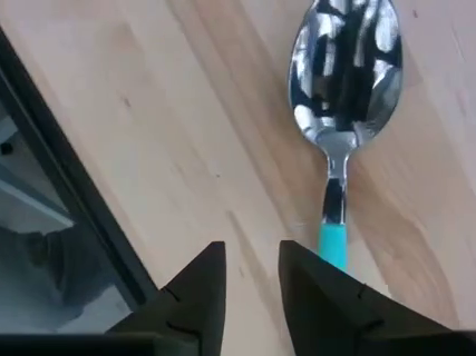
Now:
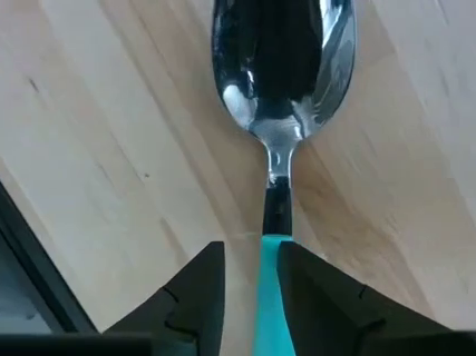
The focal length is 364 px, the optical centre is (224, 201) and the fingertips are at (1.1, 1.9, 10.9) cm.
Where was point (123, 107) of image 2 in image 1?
[201, 121]
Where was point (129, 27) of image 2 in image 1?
[211, 61]
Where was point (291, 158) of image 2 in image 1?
[346, 163]
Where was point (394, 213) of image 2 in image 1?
[420, 208]
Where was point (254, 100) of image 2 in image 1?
[321, 118]
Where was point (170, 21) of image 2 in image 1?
[244, 57]
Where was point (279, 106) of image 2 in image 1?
[340, 122]
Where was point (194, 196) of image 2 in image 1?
[257, 193]
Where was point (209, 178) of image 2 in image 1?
[270, 179]
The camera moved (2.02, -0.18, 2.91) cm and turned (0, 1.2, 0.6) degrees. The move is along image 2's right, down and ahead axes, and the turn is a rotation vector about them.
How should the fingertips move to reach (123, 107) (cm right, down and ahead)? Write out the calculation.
Same point in image 1: (201, 121)
Lens distortion: small
Without the rotation = (201, 121) rotated by (0, -1.2, -0.6) degrees = (192, 121)
Shift in x = 192 - 123 = 69 px
Pixels from centre = 192 - 224 = -32 px
Depth = (focal length · move right - pixels from centre · move ahead) / shift = (364 · 2.02 - (-32) · 2.91) / 69 = (735.28 - (-93.12)) / 69 = 828.4 / 69 = 12.0 cm
Right of the camera = (x - centre x) · depth / focal length = (123 - 224) · 12.0 / 364 = -3.3 cm
Down from the camera = (y - centre y) · depth / focal length = (107 - 201) · 12.0 / 364 = -3.1 cm
From the fingertips = (right, down, depth) - fingertips = (-3.3, -3.1, 12.0) - (1.1, 1.9, 10.9) = (-4.4, -5.0, 1.1) cm
If I closed now, would that point be between the fingertips? no
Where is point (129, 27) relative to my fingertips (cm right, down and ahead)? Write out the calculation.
Same point in image 1: (211, 61)
Lens distortion: small
Without the rotation = (211, 61) rotated by (0, -1.2, -0.6) degrees = (202, 61)
Shift in x = 202 - 129 = 73 px
Pixels from centre = 202 - 224 = -22 px
Depth = (focal length · move right - pixels from centre · move ahead) / shift = (364 · 2.02 - (-22) · 2.91) / 73 = (735.28 - (-64.02)) / 73 = 799.3 / 73 = 10.9 cm
Right of the camera = (x - centre x) · depth / focal length = (129 - 224) · 10.9 / 364 = -2.8 cm
Down from the camera = (y - centre y) · depth / focal length = (27 - 201) · 10.9 / 364 = -5.2 cm
From the fingertips = (right, down, depth) - fingertips = (-2.8, -5.2, 10.9) - (1.1, 1.9, 10.9) = (-3.9, -7.1, 0.0) cm
If I closed now, would that point be between the fingertips? no
